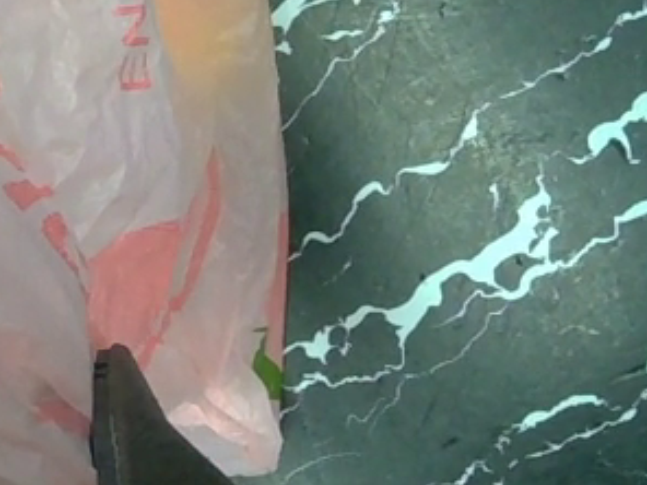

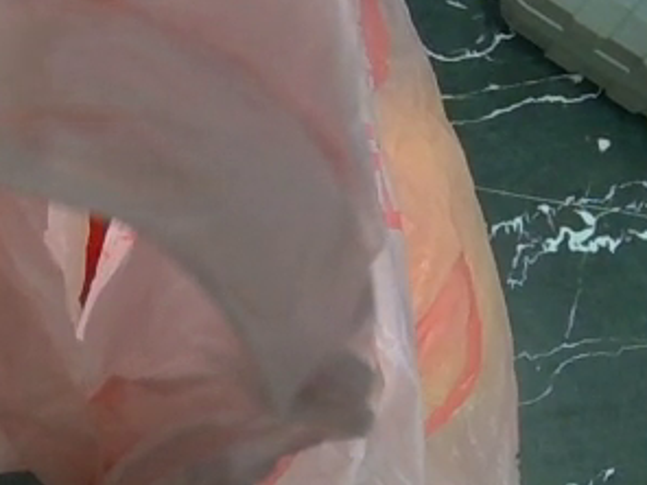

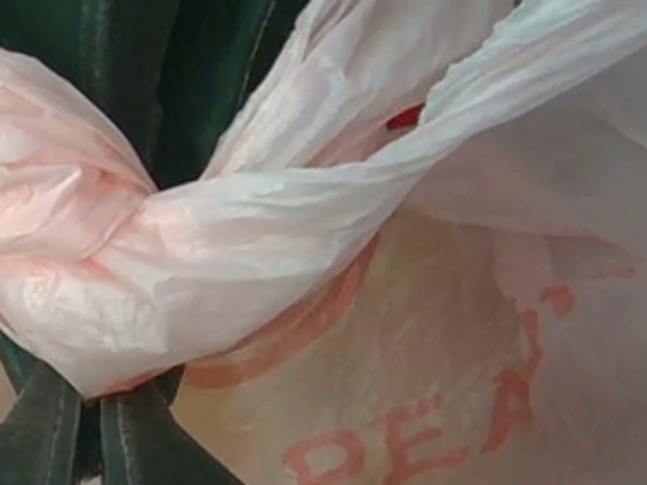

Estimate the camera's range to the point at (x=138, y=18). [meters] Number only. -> 0.13
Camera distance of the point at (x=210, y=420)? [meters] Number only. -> 0.15
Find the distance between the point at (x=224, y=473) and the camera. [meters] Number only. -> 0.09
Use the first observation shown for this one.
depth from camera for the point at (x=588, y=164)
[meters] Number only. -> 0.31
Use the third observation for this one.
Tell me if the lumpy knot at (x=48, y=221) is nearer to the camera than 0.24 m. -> yes
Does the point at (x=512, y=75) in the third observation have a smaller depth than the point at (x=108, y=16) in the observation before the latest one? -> no
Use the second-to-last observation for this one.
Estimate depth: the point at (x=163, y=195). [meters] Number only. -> 0.09
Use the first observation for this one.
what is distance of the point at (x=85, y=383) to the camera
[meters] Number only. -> 0.12
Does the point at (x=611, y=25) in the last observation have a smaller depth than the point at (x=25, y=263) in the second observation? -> no
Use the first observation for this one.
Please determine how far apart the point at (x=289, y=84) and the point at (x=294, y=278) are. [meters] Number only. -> 0.06
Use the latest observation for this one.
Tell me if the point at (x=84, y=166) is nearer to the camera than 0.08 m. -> no
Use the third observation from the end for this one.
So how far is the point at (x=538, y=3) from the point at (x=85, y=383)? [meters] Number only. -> 0.23
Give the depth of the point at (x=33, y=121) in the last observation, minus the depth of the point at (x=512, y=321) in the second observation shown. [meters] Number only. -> -0.25
